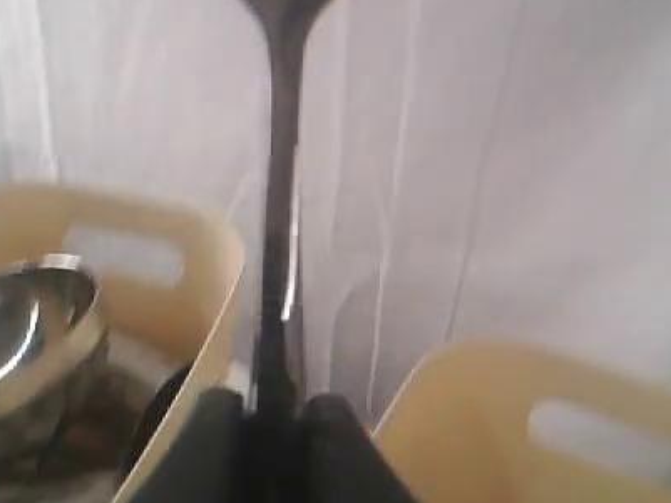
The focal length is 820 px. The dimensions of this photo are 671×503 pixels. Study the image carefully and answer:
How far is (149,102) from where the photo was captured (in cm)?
61.6

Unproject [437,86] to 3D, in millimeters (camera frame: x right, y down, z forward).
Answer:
(61, -99, 496)

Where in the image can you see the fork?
(280, 114)

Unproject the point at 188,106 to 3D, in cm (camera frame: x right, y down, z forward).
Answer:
(-10.8, -10.7, 60.0)

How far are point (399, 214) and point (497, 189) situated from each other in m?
0.073

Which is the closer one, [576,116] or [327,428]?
[327,428]

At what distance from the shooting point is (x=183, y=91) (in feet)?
1.953

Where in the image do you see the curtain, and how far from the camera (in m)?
(544, 114), 0.472 m

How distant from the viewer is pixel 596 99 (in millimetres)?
453

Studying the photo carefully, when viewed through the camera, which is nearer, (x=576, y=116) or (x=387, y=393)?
(x=576, y=116)

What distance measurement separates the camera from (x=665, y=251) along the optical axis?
473 mm

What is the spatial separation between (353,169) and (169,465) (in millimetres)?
470

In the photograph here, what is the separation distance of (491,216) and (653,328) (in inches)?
4.38

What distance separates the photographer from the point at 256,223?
0.621 meters

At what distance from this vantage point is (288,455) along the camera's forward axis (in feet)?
0.352

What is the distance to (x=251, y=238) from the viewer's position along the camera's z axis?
2.061 feet

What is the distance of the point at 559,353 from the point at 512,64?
0.555 feet

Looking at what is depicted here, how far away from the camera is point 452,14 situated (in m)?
0.471

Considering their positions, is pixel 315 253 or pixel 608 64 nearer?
pixel 608 64
